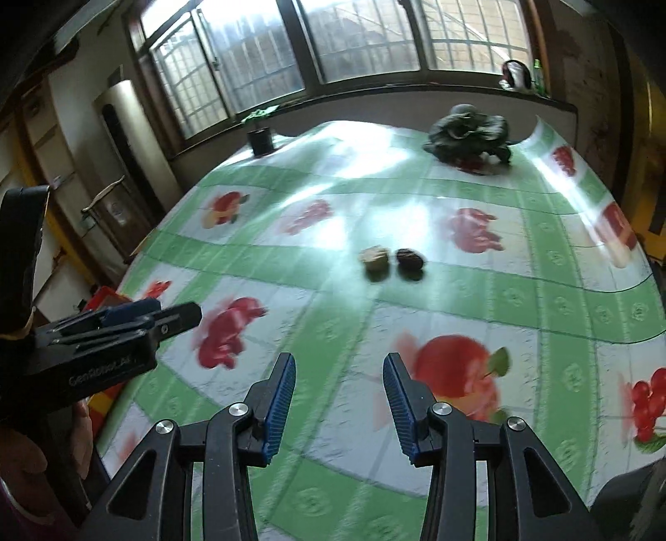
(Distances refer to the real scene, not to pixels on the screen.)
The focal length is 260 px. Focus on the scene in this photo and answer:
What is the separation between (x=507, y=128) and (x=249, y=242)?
0.499m

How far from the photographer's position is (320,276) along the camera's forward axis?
0.854ft

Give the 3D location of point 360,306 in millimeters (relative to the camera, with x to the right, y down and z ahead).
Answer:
(22, 9, 221)

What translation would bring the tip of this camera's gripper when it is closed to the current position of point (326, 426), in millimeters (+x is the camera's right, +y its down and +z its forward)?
(-7, 52, 29)

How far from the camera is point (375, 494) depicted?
119mm

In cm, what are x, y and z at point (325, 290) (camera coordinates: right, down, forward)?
(-0.9, -0.6, 24.5)

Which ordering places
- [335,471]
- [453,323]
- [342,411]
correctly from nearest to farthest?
[335,471]
[342,411]
[453,323]

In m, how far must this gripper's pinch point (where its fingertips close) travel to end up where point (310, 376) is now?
0.066

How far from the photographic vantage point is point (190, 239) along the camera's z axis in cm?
40.1

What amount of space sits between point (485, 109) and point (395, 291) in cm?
121.4

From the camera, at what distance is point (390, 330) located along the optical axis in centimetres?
19.7

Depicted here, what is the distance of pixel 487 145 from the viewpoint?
13.50 inches

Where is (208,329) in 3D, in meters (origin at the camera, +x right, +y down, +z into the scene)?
(-0.134, 0.036, 0.249)

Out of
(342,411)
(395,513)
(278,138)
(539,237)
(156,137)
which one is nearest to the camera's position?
(395,513)

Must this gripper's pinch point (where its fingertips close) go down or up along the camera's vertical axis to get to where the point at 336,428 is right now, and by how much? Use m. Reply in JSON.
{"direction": "down", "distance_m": 0.052}

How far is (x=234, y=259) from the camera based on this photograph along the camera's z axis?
32.9 centimetres

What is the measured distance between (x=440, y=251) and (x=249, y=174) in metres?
0.401

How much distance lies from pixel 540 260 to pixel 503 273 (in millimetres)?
54

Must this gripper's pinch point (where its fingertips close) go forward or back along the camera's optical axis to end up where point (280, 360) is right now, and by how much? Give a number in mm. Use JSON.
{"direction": "back", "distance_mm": 19}

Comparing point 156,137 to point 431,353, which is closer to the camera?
point 431,353

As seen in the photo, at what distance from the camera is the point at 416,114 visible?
954 millimetres

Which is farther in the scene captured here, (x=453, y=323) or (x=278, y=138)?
(x=278, y=138)

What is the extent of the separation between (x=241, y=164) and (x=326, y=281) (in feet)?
1.363

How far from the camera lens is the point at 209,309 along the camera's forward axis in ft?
0.888

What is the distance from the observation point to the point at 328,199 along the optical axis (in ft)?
1.230

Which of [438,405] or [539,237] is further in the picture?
[539,237]

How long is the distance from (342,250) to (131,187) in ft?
6.507
